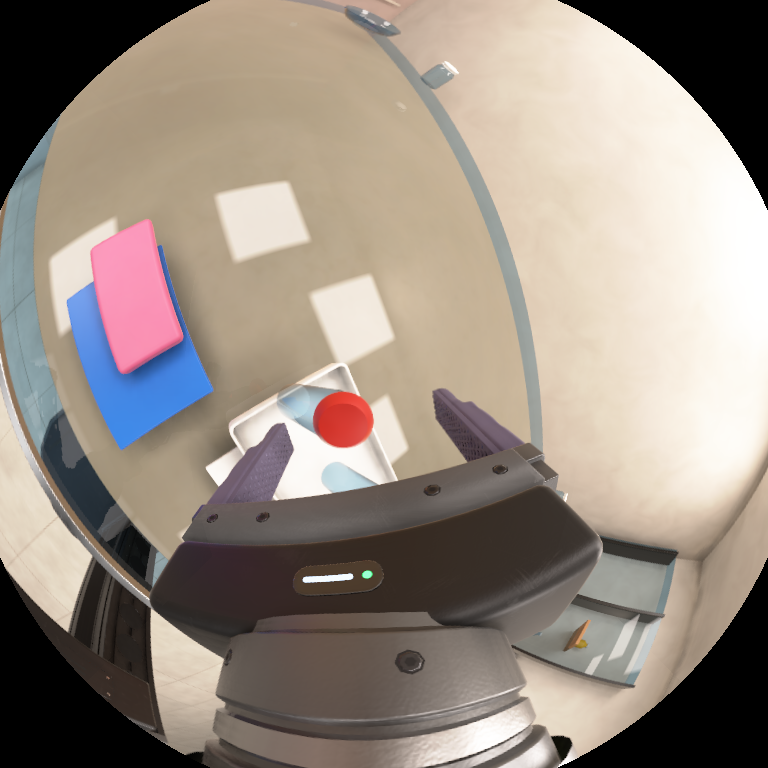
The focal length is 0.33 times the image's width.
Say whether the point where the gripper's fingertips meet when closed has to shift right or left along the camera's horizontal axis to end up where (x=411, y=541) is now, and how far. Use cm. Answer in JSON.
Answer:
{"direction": "right", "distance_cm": 2.3}

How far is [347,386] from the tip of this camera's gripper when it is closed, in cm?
9.1

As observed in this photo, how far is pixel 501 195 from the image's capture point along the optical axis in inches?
54.33

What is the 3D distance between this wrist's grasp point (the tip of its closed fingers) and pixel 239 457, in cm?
14.1

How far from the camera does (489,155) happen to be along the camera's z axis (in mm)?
1229

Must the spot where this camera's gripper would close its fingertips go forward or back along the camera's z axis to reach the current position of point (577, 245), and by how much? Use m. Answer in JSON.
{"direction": "forward", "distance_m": 1.006}

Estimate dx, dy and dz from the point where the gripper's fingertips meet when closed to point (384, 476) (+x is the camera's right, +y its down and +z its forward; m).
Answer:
(0.018, 0.091, 0.128)

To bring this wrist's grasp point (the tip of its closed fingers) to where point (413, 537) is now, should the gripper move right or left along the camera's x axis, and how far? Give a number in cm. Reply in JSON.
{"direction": "right", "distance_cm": 2.4}

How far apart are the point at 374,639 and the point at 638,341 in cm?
212.5

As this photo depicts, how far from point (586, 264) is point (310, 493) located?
1.983 metres

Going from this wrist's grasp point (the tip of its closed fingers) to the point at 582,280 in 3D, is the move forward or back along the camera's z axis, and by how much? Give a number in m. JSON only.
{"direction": "forward", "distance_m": 1.105}

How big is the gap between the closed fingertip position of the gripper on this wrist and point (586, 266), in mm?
1930

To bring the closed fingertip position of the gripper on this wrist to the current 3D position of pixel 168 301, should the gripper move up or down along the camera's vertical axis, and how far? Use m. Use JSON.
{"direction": "up", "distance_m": 0.098}

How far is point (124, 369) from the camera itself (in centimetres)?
13.1

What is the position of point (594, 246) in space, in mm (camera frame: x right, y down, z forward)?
(1400, -914, 1098)

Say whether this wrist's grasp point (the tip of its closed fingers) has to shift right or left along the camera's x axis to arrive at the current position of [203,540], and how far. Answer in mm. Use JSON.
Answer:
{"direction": "left", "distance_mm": 37}

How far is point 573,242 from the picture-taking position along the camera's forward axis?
1.200m

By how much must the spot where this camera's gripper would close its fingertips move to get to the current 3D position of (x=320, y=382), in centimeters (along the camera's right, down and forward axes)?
(-4.8, -2.9, 7.0)

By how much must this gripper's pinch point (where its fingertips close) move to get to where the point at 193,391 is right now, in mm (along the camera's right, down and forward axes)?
(-158, -21, 5)

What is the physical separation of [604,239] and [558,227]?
34.3 centimetres
